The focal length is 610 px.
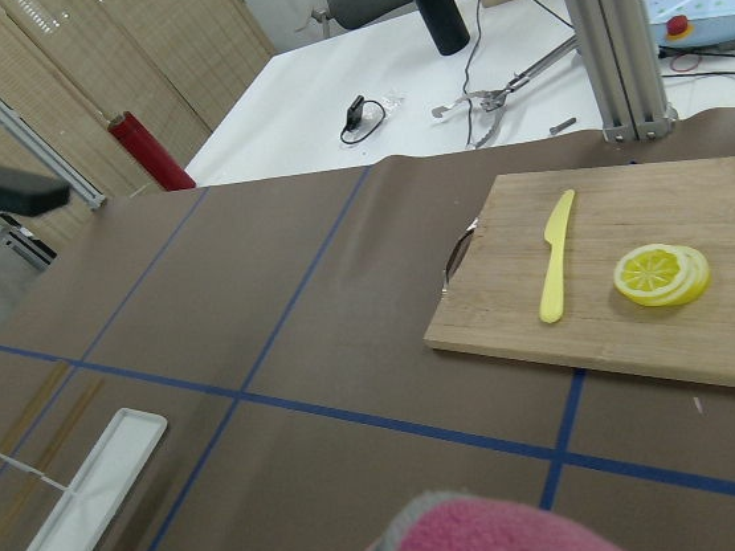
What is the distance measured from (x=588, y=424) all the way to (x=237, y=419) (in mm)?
403

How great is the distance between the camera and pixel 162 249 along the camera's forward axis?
1.12 metres

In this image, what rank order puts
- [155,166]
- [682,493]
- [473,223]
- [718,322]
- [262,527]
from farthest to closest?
[155,166]
[473,223]
[262,527]
[718,322]
[682,493]

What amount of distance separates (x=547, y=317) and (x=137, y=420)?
0.56 meters

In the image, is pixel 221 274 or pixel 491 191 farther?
pixel 221 274

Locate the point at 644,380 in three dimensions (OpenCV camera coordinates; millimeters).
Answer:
(226, 86, 494)

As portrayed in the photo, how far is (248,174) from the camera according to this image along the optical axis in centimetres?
138.7

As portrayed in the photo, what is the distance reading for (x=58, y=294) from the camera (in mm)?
1226

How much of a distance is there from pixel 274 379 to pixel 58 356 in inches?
20.73

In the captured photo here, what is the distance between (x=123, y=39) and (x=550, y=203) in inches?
76.04

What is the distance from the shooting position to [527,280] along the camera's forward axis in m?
0.60

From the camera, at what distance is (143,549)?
66.2 centimetres

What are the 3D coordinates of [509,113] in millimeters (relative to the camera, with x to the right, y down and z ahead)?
(237, -272, 1022)

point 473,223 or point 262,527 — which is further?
point 473,223

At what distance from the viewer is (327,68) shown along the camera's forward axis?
1.56 meters

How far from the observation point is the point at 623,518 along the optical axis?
1.430ft

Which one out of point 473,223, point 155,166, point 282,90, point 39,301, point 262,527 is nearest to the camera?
point 262,527

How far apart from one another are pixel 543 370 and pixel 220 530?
14.21 inches

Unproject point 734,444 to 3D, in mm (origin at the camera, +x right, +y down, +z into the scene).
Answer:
(261, 120, 428)

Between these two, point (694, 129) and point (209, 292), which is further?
point (209, 292)

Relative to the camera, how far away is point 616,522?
17.17 inches

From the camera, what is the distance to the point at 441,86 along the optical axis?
119.5 cm

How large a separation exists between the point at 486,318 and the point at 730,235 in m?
0.23
